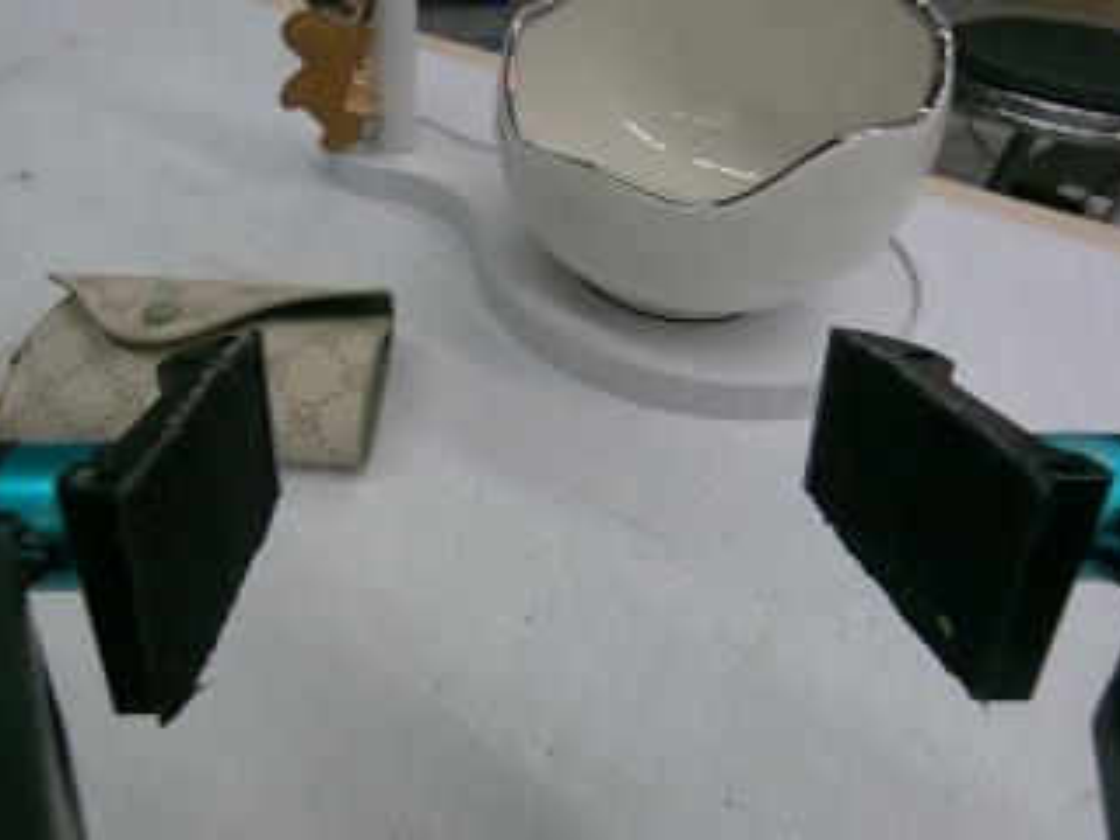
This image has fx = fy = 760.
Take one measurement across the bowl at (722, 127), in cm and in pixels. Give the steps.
Physical size ≈ 12.0 cm
Edges: (502, 159), (932, 159)
Size in pixels = 932 - 502 = 430 px
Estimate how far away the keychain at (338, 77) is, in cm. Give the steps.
Physical size ≈ 3.4 cm
Edges: (288, 77), (372, 77)
Size in pixels = 372 - 288 = 84 px
Depth = focal length × physical size / size in pixels = 760 × 3.4 / 84 = 30.8 cm
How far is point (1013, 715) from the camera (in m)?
0.17
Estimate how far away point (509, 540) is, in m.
0.20
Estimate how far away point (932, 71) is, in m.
0.21
